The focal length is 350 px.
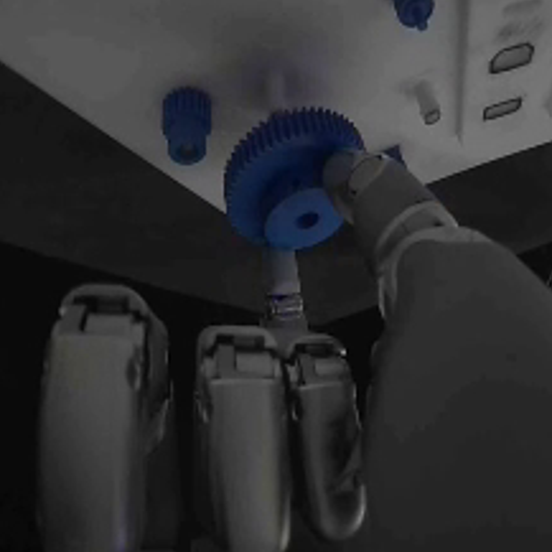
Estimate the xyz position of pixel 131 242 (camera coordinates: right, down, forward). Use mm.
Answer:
(-111, -20, 253)

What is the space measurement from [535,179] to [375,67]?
0.24 metres

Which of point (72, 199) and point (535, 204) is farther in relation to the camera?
point (535, 204)

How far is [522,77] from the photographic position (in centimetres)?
13.7

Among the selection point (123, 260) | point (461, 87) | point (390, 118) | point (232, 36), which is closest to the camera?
point (232, 36)

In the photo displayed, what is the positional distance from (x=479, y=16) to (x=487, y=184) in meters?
0.19

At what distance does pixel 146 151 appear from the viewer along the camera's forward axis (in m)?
0.17

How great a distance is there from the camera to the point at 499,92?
0.15 meters

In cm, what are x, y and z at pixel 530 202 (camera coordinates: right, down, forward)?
(29.0, -7.4, 31.7)

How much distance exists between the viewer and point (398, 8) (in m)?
0.10

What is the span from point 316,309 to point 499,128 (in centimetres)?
40.1

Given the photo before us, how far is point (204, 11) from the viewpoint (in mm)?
110

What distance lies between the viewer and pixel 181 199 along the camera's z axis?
21.8cm

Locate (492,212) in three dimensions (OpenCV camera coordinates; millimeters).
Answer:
(241, -61, 330)

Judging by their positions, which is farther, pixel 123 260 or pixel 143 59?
pixel 123 260

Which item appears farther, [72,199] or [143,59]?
[72,199]

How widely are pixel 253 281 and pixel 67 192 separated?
0.759ft

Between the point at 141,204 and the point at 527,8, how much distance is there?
0.738 feet

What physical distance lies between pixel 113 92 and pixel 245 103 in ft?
0.19

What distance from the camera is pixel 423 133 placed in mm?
191

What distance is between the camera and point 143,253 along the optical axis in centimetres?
27.2

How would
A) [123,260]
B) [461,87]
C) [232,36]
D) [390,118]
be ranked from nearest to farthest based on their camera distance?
[232,36] < [461,87] < [390,118] < [123,260]

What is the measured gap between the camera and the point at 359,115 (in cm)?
17.2
